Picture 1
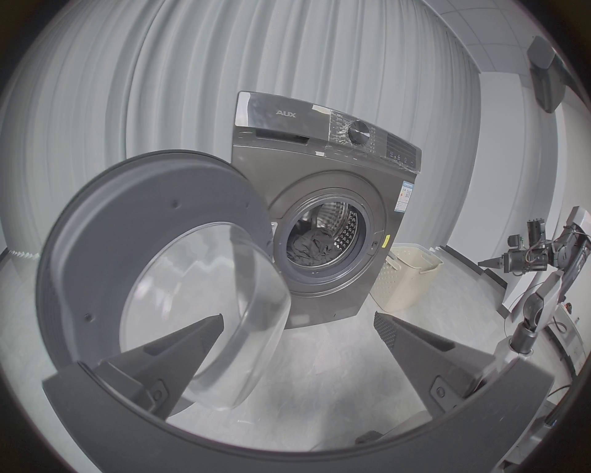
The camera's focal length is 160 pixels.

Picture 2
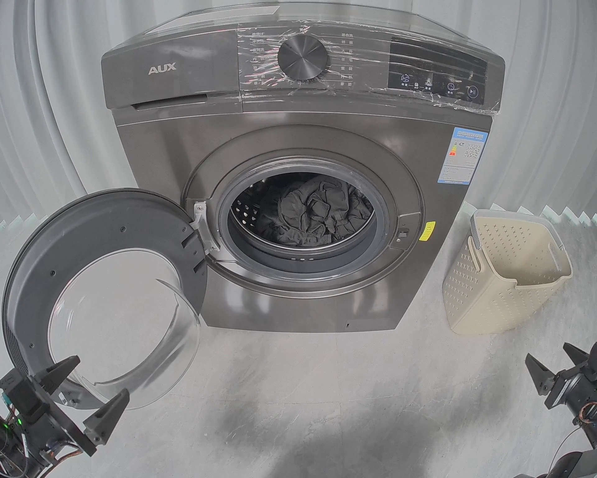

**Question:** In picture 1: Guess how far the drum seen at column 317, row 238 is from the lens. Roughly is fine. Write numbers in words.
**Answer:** six hundred ninety-four millimetres

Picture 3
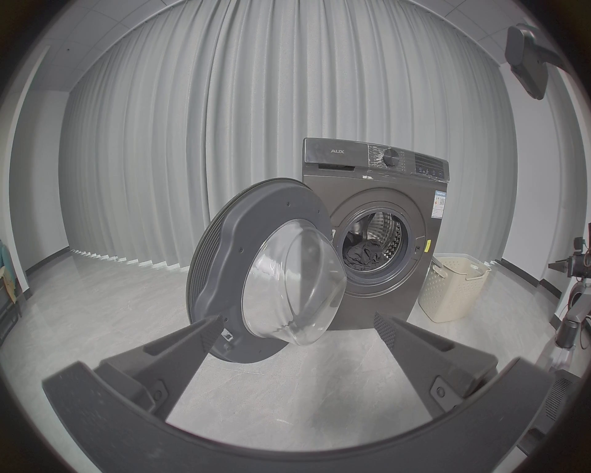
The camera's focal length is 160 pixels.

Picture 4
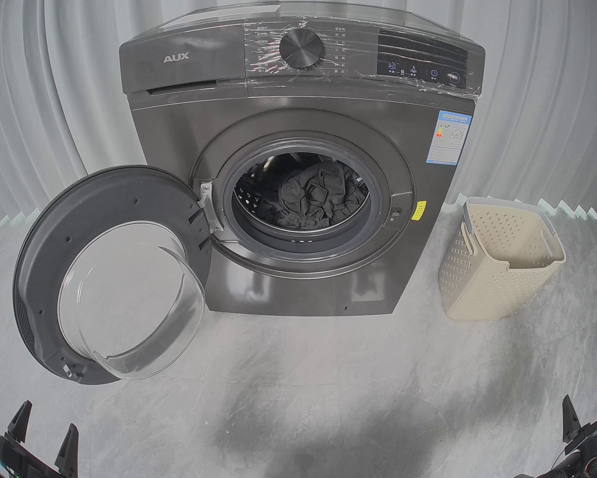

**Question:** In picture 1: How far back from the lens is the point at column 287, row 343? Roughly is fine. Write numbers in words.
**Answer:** six hundred twenty-three millimetres

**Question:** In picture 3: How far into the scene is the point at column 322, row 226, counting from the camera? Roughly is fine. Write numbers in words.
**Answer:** four hundred thirty-nine millimetres

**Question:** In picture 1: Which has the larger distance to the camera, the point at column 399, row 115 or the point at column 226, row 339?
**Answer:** the point at column 399, row 115

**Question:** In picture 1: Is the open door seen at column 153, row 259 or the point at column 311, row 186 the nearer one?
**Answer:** the open door seen at column 153, row 259

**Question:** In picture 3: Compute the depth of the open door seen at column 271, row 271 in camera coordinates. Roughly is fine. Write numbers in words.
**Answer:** two hundred sixty-three millimetres

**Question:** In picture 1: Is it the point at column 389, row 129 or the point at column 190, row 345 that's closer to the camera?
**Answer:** the point at column 190, row 345

